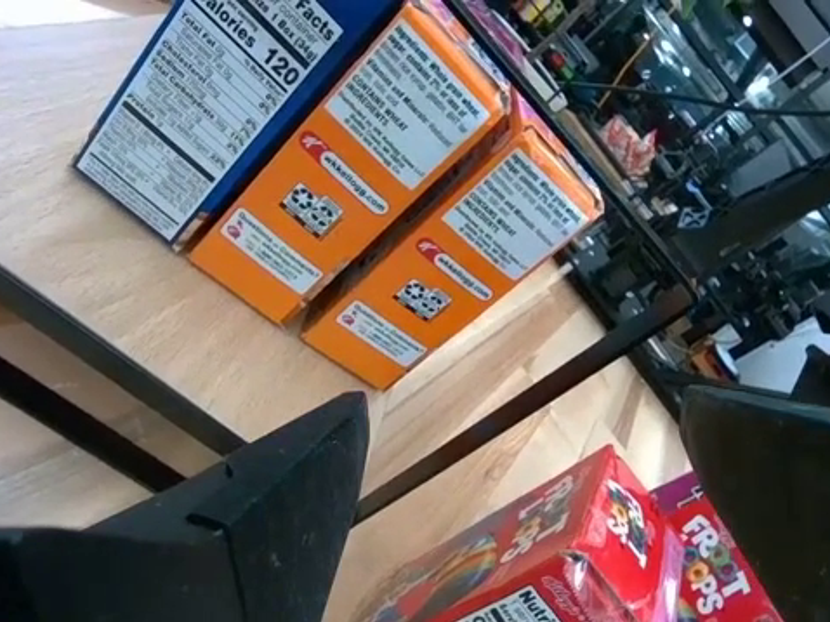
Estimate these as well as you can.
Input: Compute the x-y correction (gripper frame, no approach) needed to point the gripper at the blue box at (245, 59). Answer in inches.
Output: 2.9 inches to the left, 2.7 inches up.
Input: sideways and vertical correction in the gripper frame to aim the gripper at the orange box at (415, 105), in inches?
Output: 1.0 inches to the left, 2.2 inches up.
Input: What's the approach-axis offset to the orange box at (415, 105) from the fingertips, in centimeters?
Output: 7.4 centimeters.
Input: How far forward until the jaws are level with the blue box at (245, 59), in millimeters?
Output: 75 millimeters.
